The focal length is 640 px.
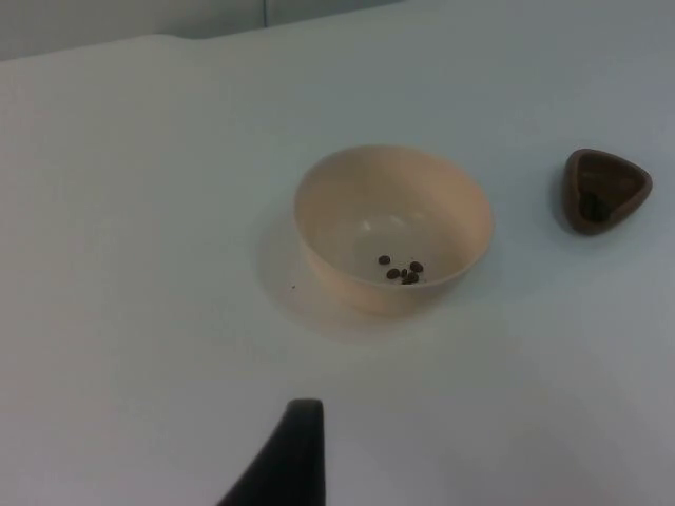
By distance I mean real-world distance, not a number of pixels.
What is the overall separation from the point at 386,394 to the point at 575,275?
7.69 inches

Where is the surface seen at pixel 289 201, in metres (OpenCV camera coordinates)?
(-0.045, -0.055, 0.561)

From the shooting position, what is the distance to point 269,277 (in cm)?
50.4

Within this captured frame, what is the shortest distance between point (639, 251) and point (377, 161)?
236mm

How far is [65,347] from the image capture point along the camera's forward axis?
17.72 inches

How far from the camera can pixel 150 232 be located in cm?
52.6

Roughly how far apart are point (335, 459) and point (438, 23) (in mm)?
565

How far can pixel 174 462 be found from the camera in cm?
40.2

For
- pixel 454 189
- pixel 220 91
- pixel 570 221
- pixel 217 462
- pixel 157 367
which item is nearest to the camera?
pixel 217 462

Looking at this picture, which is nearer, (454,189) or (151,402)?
(151,402)

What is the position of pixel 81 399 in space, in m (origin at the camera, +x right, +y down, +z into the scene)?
(-0.170, 0.088, 0.426)

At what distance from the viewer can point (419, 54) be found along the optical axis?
73.1 cm

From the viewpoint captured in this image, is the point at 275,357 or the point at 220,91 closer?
the point at 275,357

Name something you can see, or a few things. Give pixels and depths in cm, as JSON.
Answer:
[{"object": "beans", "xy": [408, 275], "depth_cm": 50.9}, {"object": "cup", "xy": [603, 188], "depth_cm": 58.9}]

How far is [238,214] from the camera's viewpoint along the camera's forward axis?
1.793 feet

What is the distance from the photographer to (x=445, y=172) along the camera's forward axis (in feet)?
1.645

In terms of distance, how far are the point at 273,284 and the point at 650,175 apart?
0.376 meters

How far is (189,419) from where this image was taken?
1.382 feet
